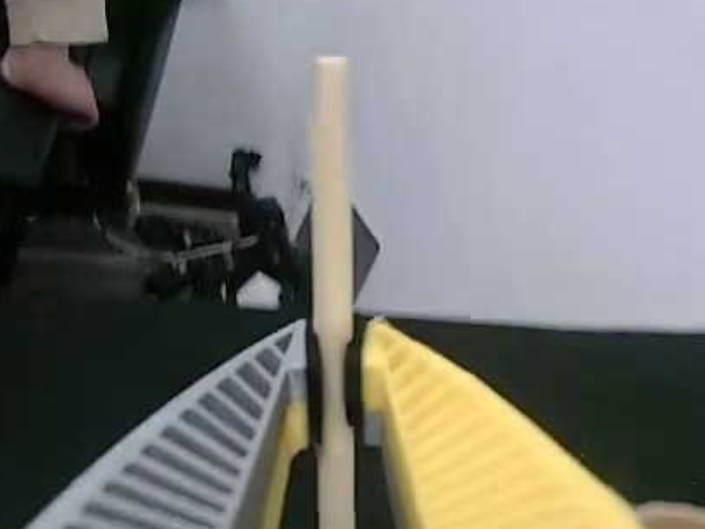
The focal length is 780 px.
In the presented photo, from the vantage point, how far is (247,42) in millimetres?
1501

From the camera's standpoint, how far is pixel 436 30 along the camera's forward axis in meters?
1.109

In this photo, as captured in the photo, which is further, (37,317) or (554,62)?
(554,62)

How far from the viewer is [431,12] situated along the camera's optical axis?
1120 mm

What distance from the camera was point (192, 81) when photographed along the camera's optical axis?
1.529 metres

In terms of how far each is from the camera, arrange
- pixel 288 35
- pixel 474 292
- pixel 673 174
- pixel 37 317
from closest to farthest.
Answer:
pixel 37 317
pixel 673 174
pixel 474 292
pixel 288 35

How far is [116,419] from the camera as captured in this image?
41.8 cm

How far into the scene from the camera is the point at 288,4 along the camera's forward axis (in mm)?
1469

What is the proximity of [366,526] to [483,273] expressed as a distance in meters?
0.660

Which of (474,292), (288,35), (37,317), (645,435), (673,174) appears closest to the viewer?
(37,317)

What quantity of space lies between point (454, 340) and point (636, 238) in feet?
1.127

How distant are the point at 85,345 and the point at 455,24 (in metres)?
0.789

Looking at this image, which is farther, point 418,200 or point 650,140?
point 418,200

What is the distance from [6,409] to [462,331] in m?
0.323

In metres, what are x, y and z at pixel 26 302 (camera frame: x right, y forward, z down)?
(-0.187, 0.459, 0.021)

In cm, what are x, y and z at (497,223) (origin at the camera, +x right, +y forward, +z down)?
(18.9, 101.8, -5.4)

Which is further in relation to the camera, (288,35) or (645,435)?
(288,35)

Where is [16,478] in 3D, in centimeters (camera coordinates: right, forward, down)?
(-15.3, 37.2, 9.7)

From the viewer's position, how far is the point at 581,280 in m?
0.898

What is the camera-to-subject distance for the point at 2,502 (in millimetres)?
361

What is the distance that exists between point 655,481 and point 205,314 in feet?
1.057

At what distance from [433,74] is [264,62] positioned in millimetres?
522

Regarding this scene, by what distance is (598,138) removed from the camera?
0.865 meters
